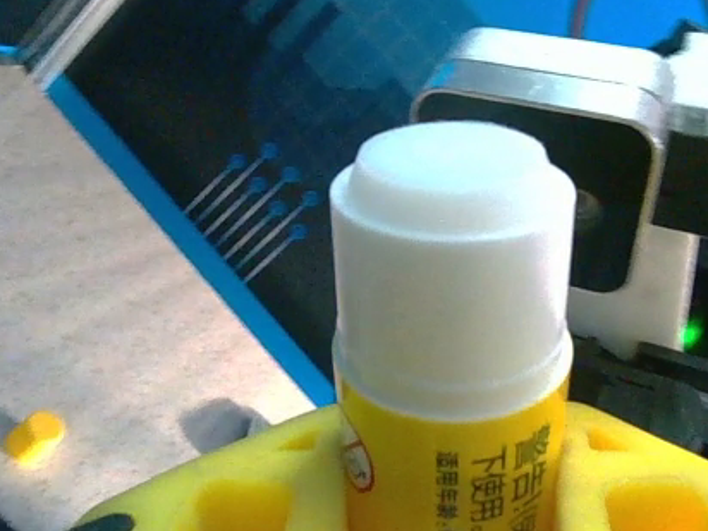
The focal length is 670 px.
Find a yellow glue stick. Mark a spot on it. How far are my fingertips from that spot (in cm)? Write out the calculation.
Where the fingertips would meet: pixel (448, 449), depth ≈ 9.3 cm
Yellow glue stick: pixel (452, 212), depth ≈ 5.6 cm
Ahead = object depth - fingertip depth = 5.6 - 9.3 = -3.7 cm
Right of the fingertips ≈ 0.0 cm
Down from the fingertips ≈ -3.4 cm
Straight-line distance = sqrt(ahead^2 + right^2 + down^2) = sqrt((-3.7)^2 + 0.0^2 + (-3.4)^2) = 5.0 cm
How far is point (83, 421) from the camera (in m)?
0.49
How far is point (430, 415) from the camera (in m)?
0.06
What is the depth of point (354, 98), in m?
0.75
